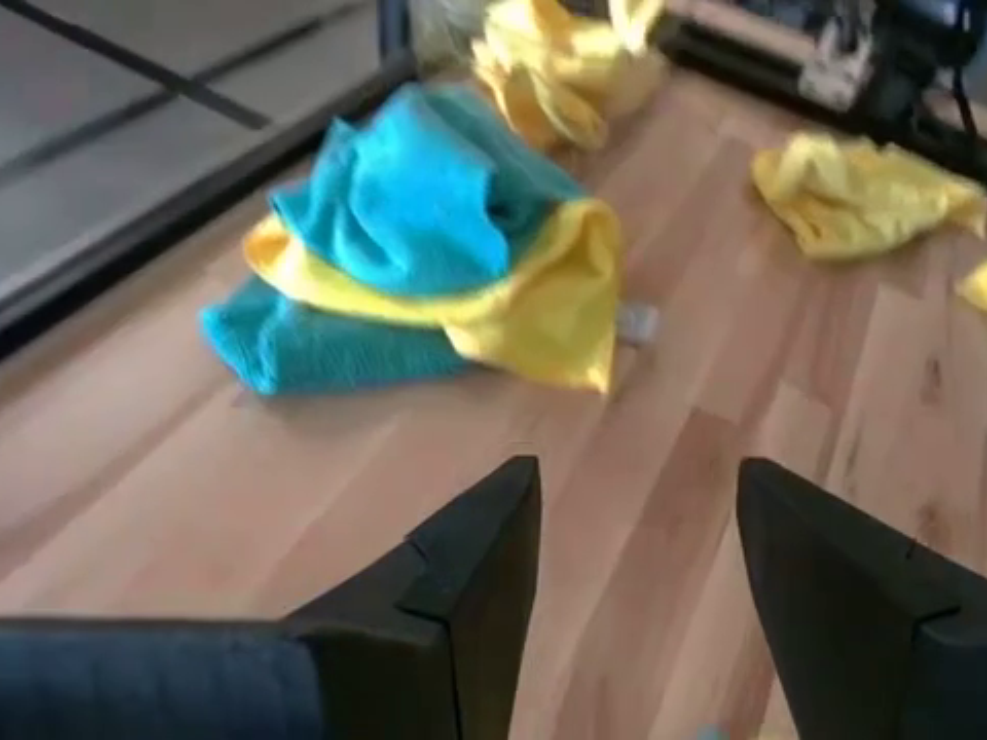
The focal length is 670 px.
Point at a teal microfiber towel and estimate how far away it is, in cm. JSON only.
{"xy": [297, 350], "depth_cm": 33.9}
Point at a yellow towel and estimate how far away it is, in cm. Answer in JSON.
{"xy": [858, 196], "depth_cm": 52.4}
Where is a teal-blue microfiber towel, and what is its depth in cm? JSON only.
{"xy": [420, 208], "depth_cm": 34.8}
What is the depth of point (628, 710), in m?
0.287
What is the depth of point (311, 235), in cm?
37.6
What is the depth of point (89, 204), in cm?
159.9
